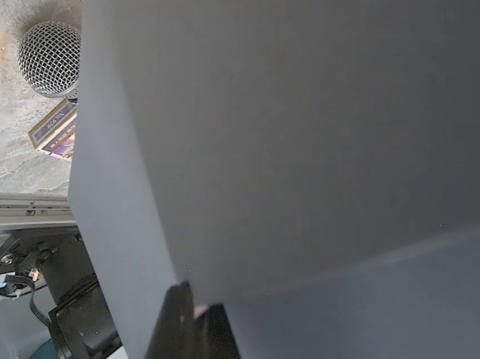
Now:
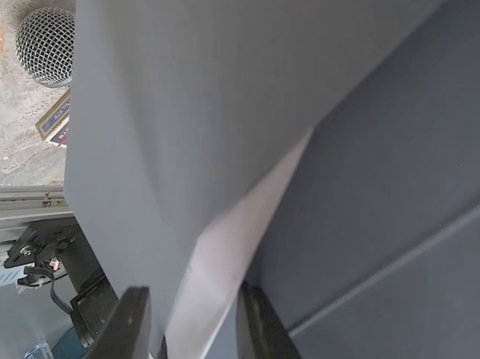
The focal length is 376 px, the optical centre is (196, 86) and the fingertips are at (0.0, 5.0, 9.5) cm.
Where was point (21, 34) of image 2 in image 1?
[25, 45]
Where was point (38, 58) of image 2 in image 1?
[40, 69]
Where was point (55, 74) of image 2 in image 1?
[55, 85]
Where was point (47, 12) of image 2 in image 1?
[50, 25]
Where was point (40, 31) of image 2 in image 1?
[43, 43]
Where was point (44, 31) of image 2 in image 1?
[47, 43]
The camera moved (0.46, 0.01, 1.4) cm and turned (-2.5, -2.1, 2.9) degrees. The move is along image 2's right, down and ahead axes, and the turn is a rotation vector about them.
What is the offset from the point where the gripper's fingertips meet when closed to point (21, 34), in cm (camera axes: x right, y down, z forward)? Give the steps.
Match in image 1: (25, 45)
Lens distortion: small
Corrected for the turn = (25, 45) rotated by (2.5, 2.1, -2.9) degrees = (38, 37)
Disparity in x = 38 - 21 = 17 px
Pixels from centre = 38 - 196 = -158 px
Depth = (focal length · move right - pixels from centre · move ahead) / disparity = (376 · 0.46 - (-158) · 1.4) / 17 = (172.96 - (-221.2)) / 17 = 394.16 / 17 = 23.2 cm
Right of the camera ≈ -10.8 cm
Down from the camera ≈ -3.0 cm
From the fingertips = (right, down, depth) - fingertips = (-10.8, -3.0, 23.2) - (0.0, 5.0, 9.5) = (-10.8, -8.0, 13.7) cm
Would closing now pinch that exact spot? no
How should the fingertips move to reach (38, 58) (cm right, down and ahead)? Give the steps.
Match in image 1: (40, 69)
Lens distortion: small
Corrected for the turn = (40, 69) rotated by (2.5, 2.1, -2.9) degrees = (54, 60)
Disparity in x = 54 - 38 = 16 px
Pixels from centre = 54 - 196 = -142 px
Depth = (focal length · move right - pixels from centre · move ahead) / disparity = (376 · 0.46 - (-142) · 1.4) / 16 = (172.96 - (-198.8)) / 16 = 371.76 / 16 = 23.2 cm
Right of the camera = (x - centre x) · depth / focal length = (38 - 196) · 23.2 / 376 = -9.7 cm
Down from the camera = (y - centre y) · depth / focal length = (58 - 86) · 23.2 / 376 = -1.7 cm
From the fingertips = (right, down, depth) - fingertips = (-9.7, -1.7, 23.2) - (0.0, 5.0, 9.5) = (-9.7, -6.7, 13.7) cm
Would closing now pinch that exact spot? no
